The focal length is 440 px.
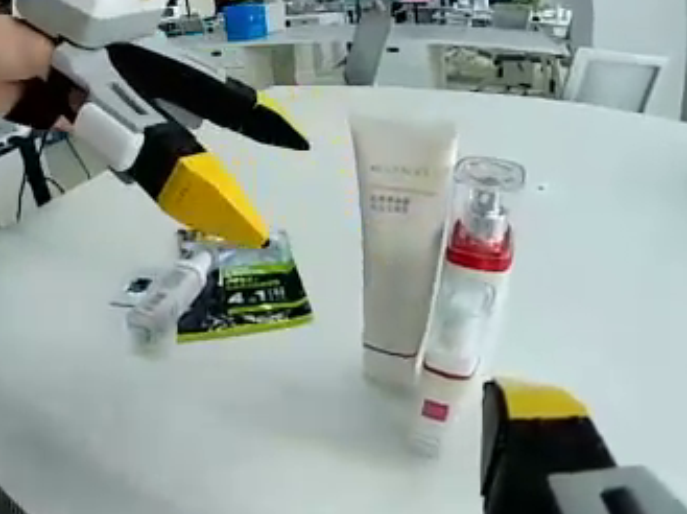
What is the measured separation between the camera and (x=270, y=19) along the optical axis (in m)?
2.781

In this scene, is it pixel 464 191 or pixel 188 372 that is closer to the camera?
pixel 464 191

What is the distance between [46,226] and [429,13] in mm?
5169

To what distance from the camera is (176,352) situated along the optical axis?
1.103 ft

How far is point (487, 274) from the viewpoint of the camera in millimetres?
226

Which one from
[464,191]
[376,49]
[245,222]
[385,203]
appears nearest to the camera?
[245,222]

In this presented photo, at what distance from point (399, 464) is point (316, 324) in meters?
0.149

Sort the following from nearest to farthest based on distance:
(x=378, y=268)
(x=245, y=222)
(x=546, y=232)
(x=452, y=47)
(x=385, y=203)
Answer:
(x=245, y=222) < (x=385, y=203) < (x=378, y=268) < (x=546, y=232) < (x=452, y=47)

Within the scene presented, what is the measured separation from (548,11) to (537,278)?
4.849 metres

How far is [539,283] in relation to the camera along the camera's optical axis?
404 millimetres

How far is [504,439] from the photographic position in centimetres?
8.7

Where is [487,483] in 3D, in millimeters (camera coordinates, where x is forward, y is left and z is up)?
(87, -36, -51)

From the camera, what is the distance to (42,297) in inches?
15.07

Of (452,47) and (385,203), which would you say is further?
(452,47)

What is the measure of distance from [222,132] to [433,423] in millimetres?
769

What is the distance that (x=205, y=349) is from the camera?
0.341 m

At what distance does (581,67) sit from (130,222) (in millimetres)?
1106

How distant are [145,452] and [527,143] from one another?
744 millimetres

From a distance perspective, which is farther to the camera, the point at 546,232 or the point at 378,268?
the point at 546,232

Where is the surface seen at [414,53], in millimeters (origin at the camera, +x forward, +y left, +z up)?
(2188, -431, 1070)

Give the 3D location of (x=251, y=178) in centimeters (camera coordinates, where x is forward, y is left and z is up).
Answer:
(63.6, 13.6, 11.7)

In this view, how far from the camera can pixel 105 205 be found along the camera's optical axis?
0.571 meters

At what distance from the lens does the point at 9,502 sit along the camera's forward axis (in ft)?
0.636
